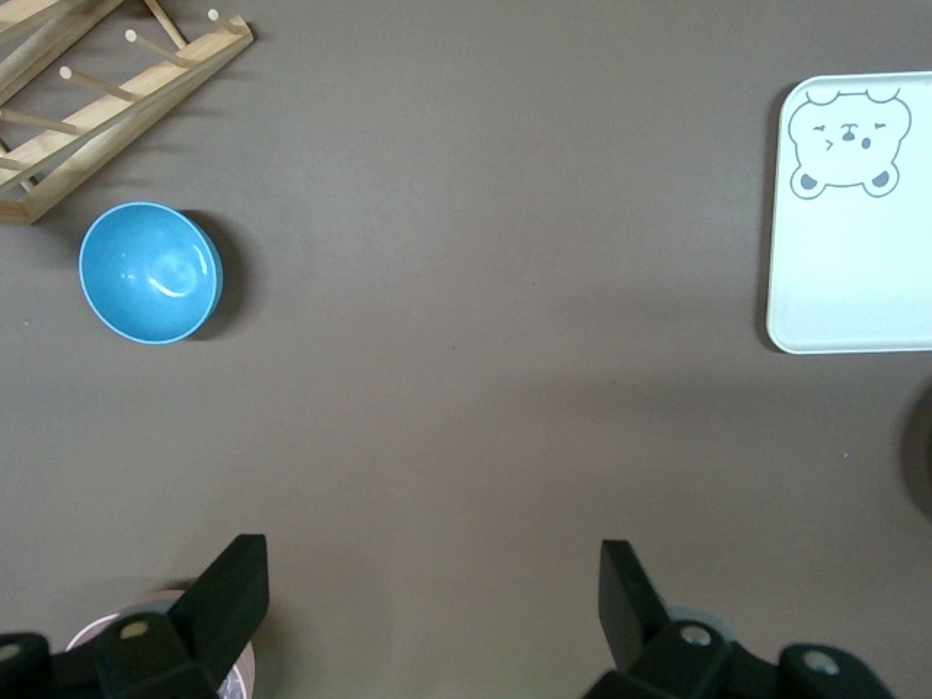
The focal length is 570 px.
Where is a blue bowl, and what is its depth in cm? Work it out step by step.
Position in the image: (147, 271)
Edge pixels: (101, 320), (196, 225)
Size in pixels = sqrt((196 - 101)**2 + (320 - 225)**2) = 134 px
Real size ~ 13.2 cm
Depth = focal length * real size / size in pixels = 570 * 13.2 / 134 = 56.1 cm
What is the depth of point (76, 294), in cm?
59.3
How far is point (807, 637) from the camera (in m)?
0.643
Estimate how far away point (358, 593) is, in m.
0.647
